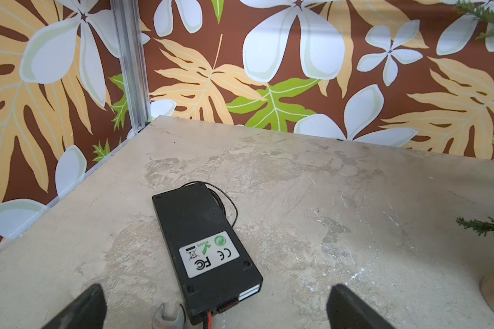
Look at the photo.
**How wide should I open the fingers to get around the black case at column 190, row 214? Report lengths in metres. Tell me briefly.**
Best guess: 0.07m.

**Report the longest visible dimension of the black case at column 190, row 214. Report lengths in metres. Answer in a sentence.**
It's 0.14m long.

